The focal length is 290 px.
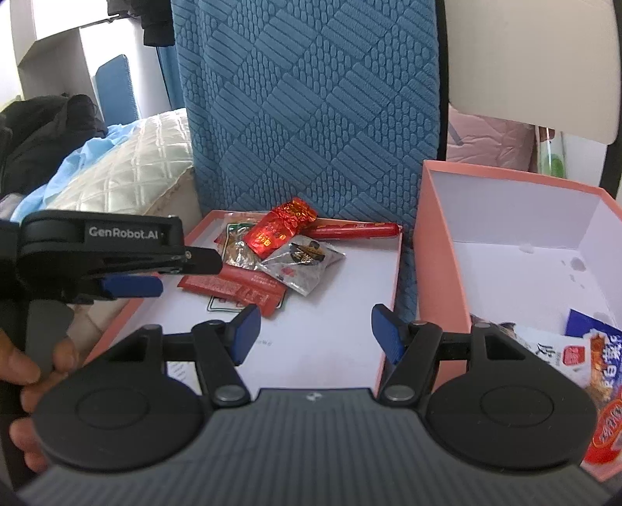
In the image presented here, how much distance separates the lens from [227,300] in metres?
0.309

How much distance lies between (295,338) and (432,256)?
15.0 centimetres

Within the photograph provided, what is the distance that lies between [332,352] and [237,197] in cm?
26.6

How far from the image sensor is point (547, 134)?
1.858ft

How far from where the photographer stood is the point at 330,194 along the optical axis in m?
0.371

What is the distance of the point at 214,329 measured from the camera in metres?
0.089

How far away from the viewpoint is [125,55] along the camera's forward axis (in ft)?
4.061

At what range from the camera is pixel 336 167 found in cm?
34.7

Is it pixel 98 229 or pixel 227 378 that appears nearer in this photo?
pixel 227 378

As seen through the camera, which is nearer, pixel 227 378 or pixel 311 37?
pixel 227 378

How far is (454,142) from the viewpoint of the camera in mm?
761

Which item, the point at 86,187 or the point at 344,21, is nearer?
the point at 344,21

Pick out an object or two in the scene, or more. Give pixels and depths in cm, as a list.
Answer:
- white packet (544, 350): 20.9 cm

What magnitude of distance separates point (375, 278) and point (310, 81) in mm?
236

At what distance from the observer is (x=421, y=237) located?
0.970 ft

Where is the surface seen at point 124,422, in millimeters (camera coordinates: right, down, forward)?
(-38, 36, 40)

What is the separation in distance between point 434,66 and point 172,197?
36.3 centimetres

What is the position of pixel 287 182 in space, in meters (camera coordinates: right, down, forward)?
(-0.036, -0.078, 0.381)
